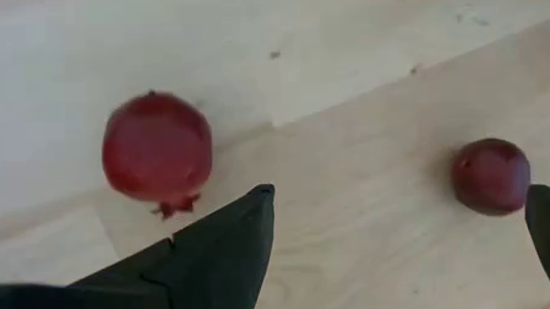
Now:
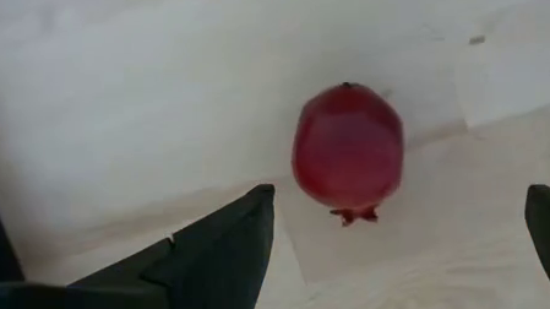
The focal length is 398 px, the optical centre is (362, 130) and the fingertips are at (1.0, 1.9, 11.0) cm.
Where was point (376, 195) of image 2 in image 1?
[185, 188]
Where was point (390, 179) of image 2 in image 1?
[197, 170]
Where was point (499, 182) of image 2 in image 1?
[304, 169]
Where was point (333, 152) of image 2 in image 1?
[140, 151]
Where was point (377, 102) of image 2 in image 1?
[182, 106]
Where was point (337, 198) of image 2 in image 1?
[147, 193]
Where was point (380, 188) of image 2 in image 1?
[188, 179]
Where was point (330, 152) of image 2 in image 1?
[137, 151]
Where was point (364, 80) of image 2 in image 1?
[174, 89]
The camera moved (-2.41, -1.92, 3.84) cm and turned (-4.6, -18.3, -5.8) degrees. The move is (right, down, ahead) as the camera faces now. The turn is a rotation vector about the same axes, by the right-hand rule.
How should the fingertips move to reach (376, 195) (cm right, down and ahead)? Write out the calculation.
In image 1: (185, 188)
Lens distortion: small
Corrected for the turn = (185, 188) rotated by (4.6, 18.3, 5.8) degrees = (320, 142)
Shift in x = 320 - 376 = -56 px
Pixels from centre = 320 - 362 = -42 px
Depth = (focal length * move right - pixels from centre * move ahead) / shift = (398 * (-2.41) - (-42) * 3.84) / (-56) = (-959.18 - (-161.28)) / (-56) = -797.9 / (-56) = 14.2 cm
Right of the camera = (x - centre x) * depth / focal length = (376 - 362) * 14.2 / 398 = 0.5 cm
Down from the camera = (y - centre y) * depth / focal length = (195 - 130) * 14.2 / 398 = 2.3 cm
From the fingertips = (right, down, depth) - fingertips = (0.5, 2.3, 14.2) - (1.0, 1.9, 11.0) = (-0.5, 0.4, 3.2) cm
Would the fingertips close on that exact spot? no
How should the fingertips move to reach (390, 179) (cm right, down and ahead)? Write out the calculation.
In image 1: (197, 170)
Lens distortion: small
Corrected for the turn = (197, 170) rotated by (4.6, 18.3, 5.8) degrees = (331, 127)
Shift in x = 331 - 390 = -59 px
Pixels from centre = 331 - 362 = -31 px
Depth = (focal length * move right - pixels from centre * move ahead) / shift = (398 * (-2.41) - (-31) * 3.84) / (-59) = (-959.18 - (-119.04)) / (-59) = -840.14 / (-59) = 14.2 cm
Right of the camera = (x - centre x) * depth / focal length = (390 - 362) * 14.2 / 398 = 1.0 cm
Down from the camera = (y - centre y) * depth / focal length = (179 - 130) * 14.2 / 398 = 1.7 cm
From the fingertips = (right, down, depth) - fingertips = (1.0, 1.7, 14.2) - (1.0, 1.9, 11.0) = (0.0, -0.2, 3.2) cm
Would the fingertips close on that exact spot? no
